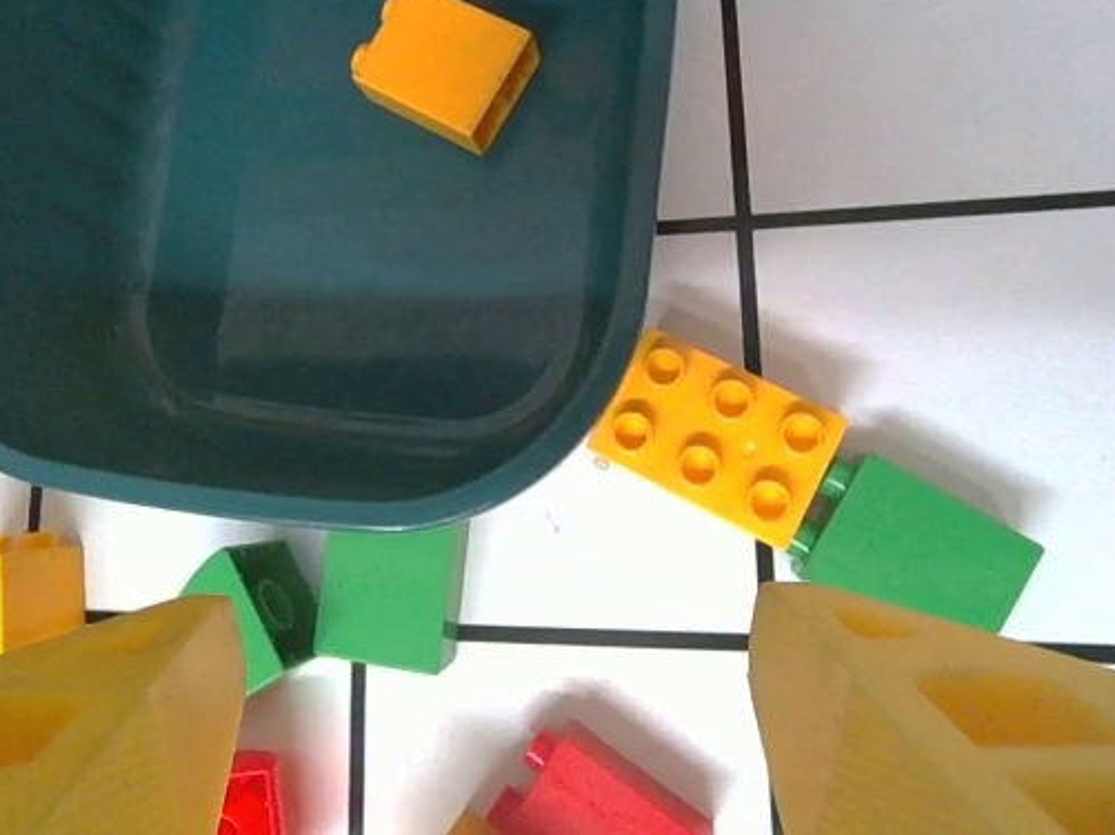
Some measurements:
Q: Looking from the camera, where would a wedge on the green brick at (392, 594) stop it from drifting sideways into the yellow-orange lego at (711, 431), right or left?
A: Right
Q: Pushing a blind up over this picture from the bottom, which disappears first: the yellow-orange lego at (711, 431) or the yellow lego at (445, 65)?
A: The yellow-orange lego
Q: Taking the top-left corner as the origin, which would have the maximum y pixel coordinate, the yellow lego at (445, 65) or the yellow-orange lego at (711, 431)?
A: The yellow-orange lego
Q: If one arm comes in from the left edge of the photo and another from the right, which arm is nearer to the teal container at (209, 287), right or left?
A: Left
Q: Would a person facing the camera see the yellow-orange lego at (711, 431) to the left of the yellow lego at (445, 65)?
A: Yes
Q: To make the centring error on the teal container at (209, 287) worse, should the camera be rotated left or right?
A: Right
